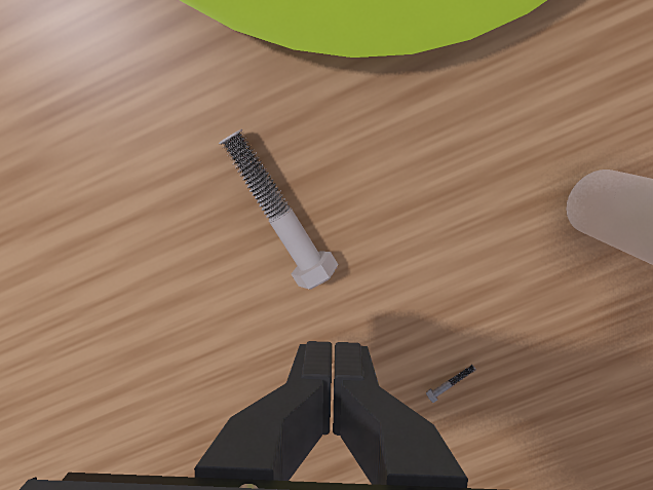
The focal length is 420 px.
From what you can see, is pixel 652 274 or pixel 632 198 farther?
pixel 652 274

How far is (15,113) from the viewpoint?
0.178 meters

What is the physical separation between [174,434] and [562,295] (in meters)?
0.223

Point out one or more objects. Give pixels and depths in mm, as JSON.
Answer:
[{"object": "bolt", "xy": [449, 383], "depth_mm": 227}, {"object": "cylinder", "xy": [616, 211], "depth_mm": 170}]

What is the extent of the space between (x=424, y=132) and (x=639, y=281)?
141mm

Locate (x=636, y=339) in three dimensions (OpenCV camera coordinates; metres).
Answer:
(0.169, 0.052, 0.229)

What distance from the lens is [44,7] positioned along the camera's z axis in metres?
0.166

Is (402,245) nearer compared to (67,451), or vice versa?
(402,245)

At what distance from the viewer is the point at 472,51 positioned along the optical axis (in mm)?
179

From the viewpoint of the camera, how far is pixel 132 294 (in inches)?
8.13

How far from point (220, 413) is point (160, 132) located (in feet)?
0.495

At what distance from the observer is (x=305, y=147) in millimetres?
188

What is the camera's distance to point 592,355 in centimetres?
23.1

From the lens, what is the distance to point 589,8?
176 mm

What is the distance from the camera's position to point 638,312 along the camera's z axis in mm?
224

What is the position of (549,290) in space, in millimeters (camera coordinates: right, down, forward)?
(116, 23, 217)

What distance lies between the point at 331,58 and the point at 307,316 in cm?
12.3

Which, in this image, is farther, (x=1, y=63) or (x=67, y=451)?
(x=67, y=451)
